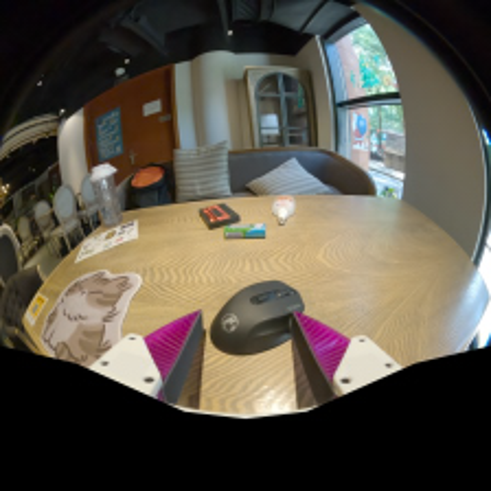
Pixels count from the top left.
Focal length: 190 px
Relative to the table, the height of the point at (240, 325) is 3.6 cm.
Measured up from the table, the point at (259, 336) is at 2.4 cm.
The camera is 19.7 cm above the table.
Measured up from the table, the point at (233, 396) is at 0.0 cm.
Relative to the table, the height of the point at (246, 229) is 1.9 cm.
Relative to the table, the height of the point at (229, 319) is 3.6 cm.
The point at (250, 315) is 4.0 cm above the table.
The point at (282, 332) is 1.9 cm above the table.
